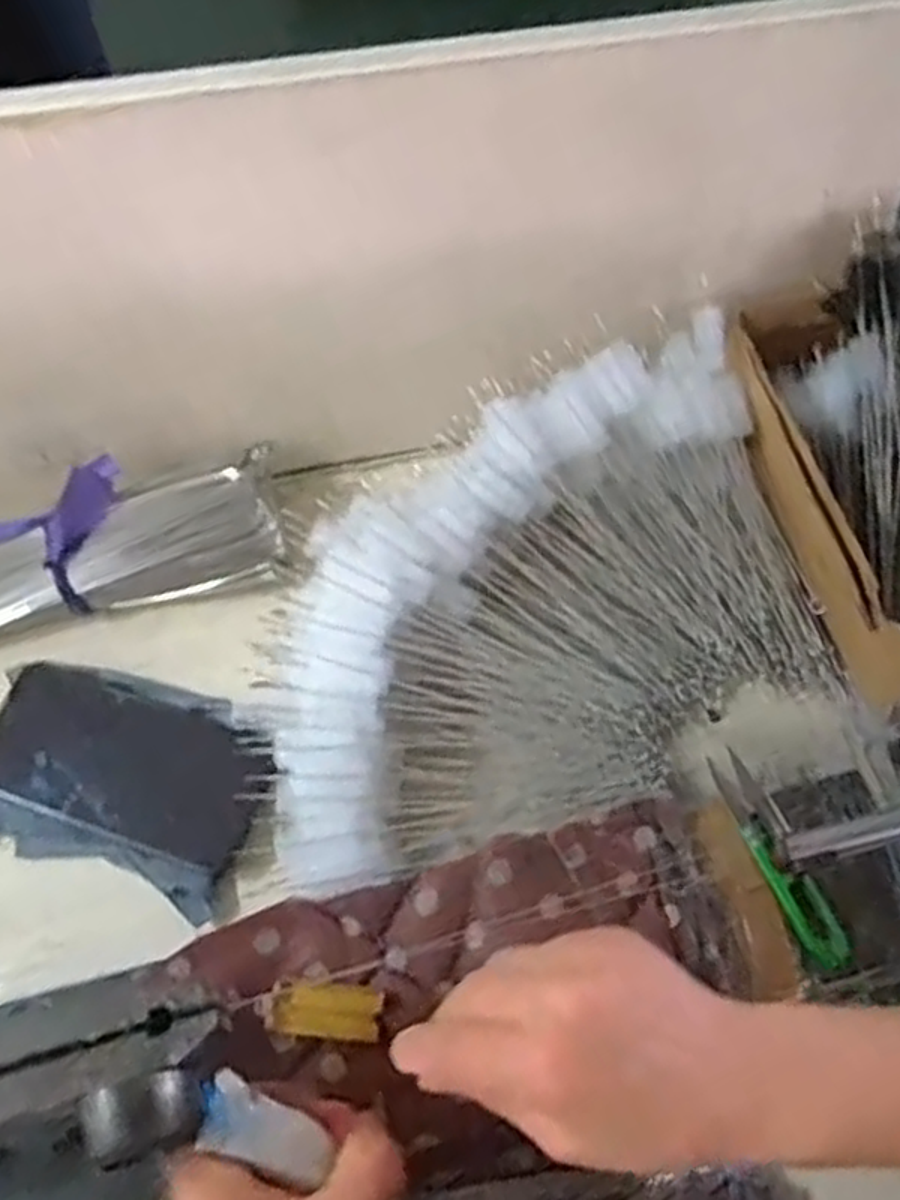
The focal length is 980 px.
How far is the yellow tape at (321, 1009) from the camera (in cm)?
44.3
